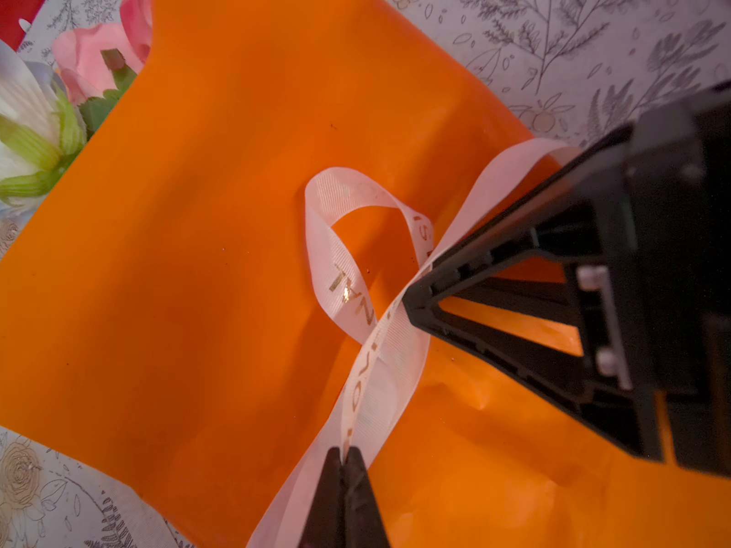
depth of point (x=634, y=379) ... 0.069 m.
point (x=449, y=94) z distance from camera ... 0.140 m.
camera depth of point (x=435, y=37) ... 0.187 m.
